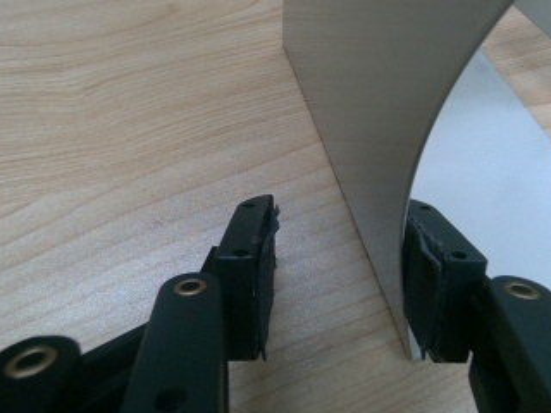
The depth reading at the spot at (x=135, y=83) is 6.0 inches.
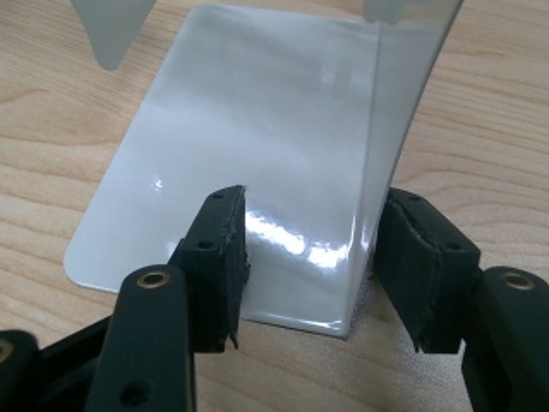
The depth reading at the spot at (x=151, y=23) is 6.7 inches.
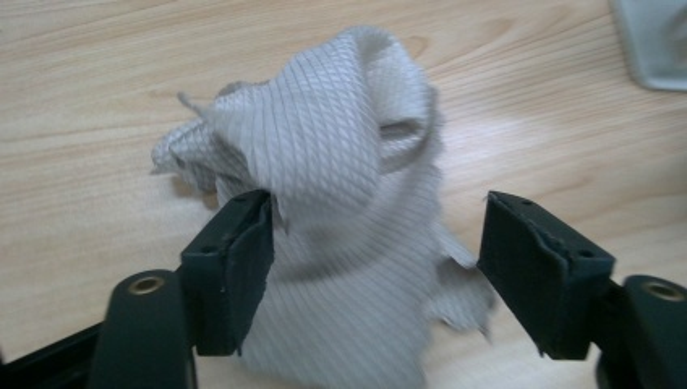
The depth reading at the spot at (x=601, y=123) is 6.8 inches.
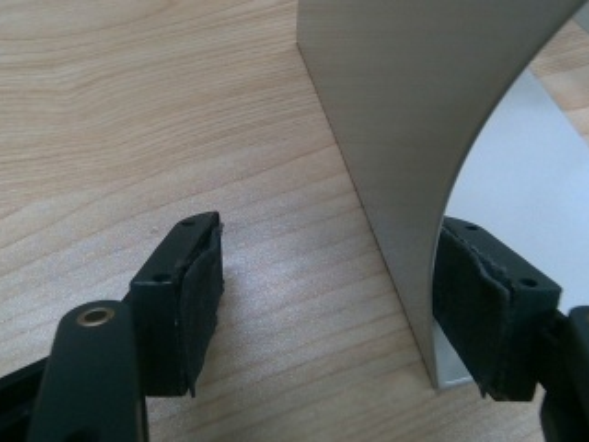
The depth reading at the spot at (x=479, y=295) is 2.9 inches.
